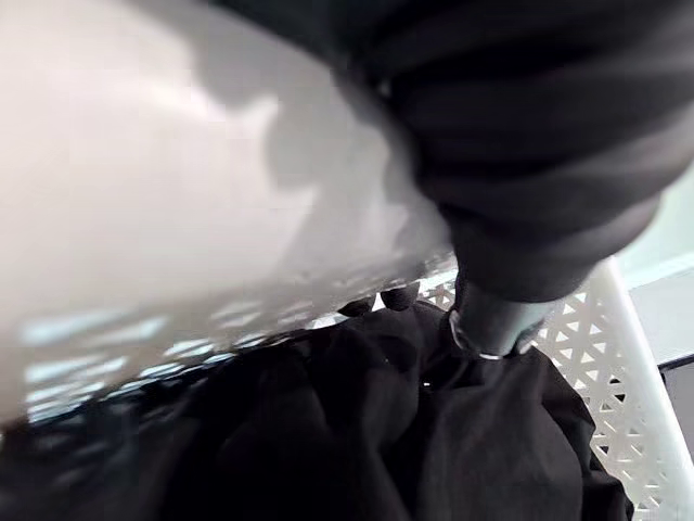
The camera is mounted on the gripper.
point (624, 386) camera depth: 0.179 m
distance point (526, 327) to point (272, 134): 0.068 m
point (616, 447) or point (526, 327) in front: point (526, 327)
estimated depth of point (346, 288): 0.077 m
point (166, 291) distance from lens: 0.044 m
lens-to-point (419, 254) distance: 0.080 m
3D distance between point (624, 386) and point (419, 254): 0.180 m
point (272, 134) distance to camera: 0.045 m
